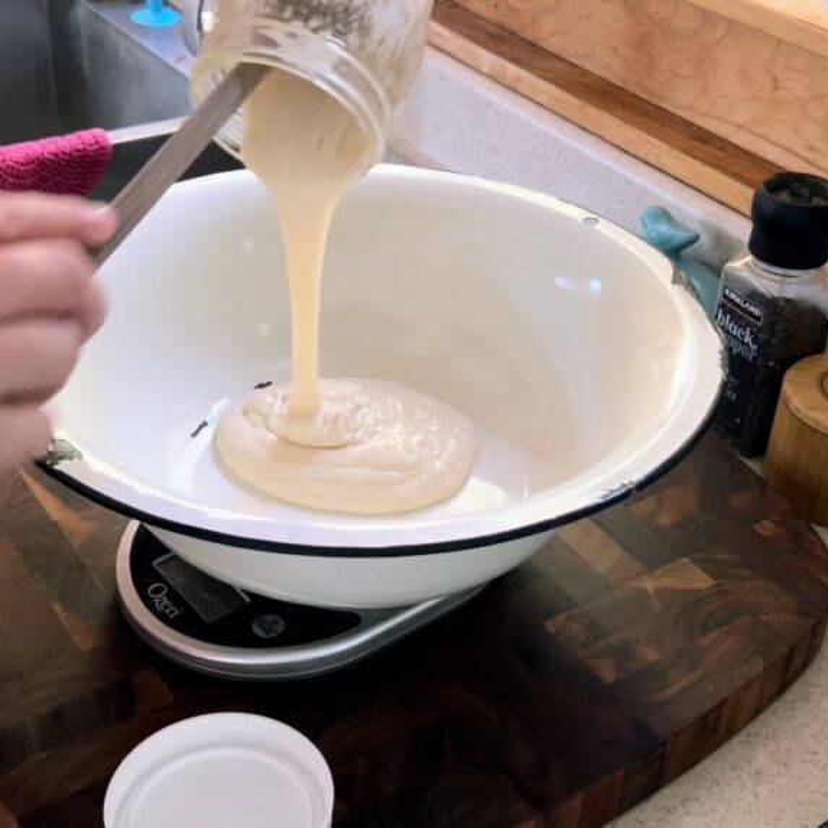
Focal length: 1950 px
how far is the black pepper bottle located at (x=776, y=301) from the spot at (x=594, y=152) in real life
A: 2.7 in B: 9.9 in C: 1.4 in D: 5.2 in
B
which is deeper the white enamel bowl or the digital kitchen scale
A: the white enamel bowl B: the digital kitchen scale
A
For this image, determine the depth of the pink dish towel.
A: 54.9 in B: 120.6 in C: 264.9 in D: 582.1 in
A
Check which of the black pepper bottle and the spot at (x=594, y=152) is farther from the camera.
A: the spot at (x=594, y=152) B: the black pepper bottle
A
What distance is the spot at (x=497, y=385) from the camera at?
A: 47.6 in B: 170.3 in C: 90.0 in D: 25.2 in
A
